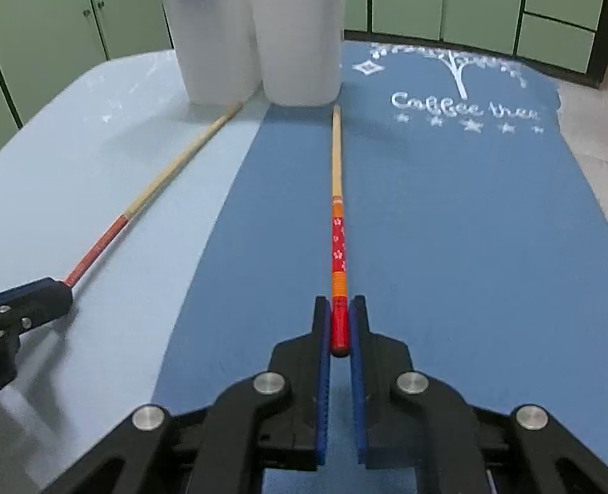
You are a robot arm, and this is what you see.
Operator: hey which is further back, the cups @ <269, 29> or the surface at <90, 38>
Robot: The surface at <90, 38> is further away.
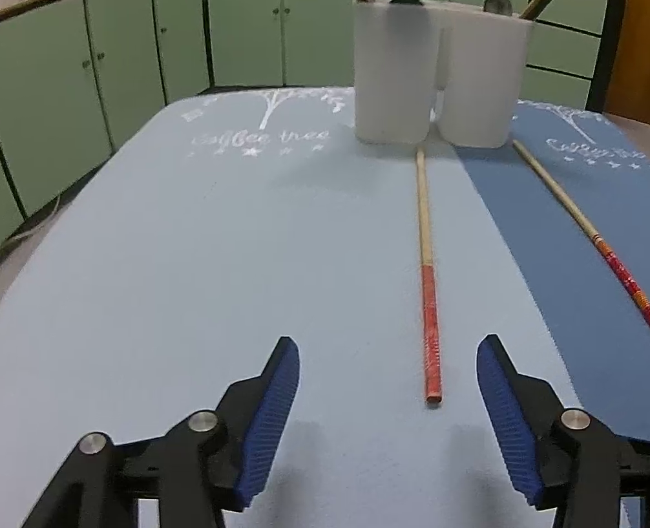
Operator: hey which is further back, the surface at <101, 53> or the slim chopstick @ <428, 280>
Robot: The surface at <101, 53> is further away.
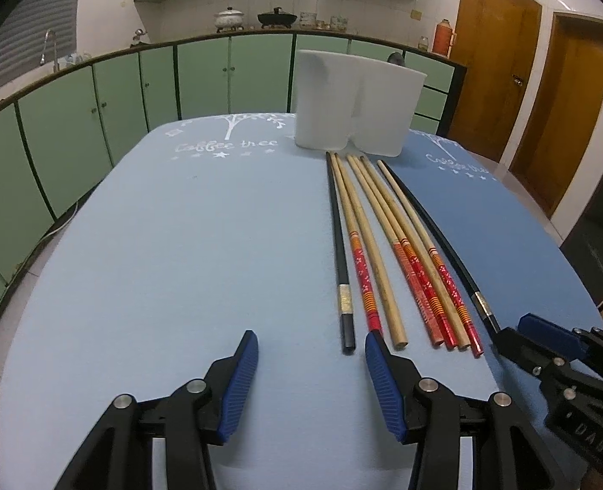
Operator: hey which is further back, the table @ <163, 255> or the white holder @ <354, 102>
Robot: The white holder is further away.
